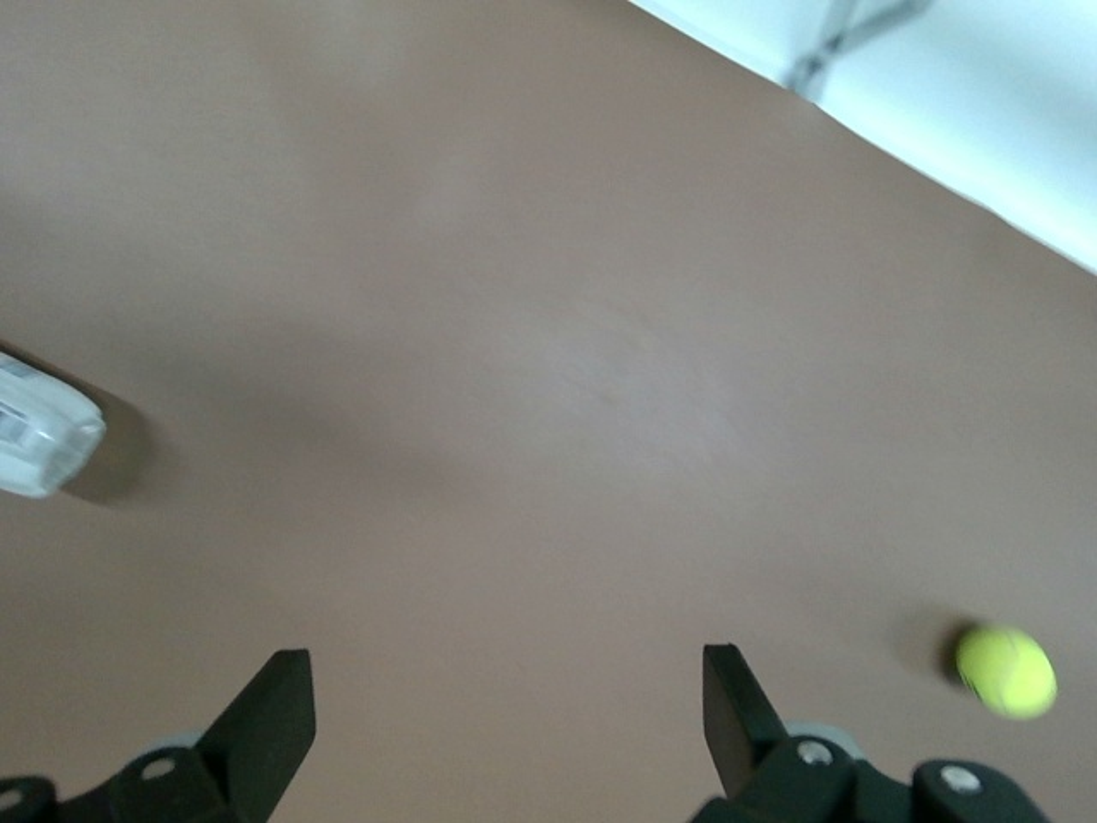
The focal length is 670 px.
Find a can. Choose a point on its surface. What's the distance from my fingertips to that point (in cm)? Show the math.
Where the fingertips would meet: pixel (509, 655), depth ~ 16.4 cm
Can: pixel (43, 429), depth ~ 41.0 cm
Ahead = object depth - fingertip depth = 41.0 - 16.4 = 24.6 cm
Right of the fingertips ~ -30.7 cm
Down from the fingertips ~ -5.0 cm
Distance = sqrt(ahead**2 + right**2 + down**2) = sqrt(24.6**2 + (-30.7)**2 + (-5.0)**2) = 39.7 cm
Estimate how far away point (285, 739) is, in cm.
13.3
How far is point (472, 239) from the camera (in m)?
0.49
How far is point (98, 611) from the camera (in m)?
0.48
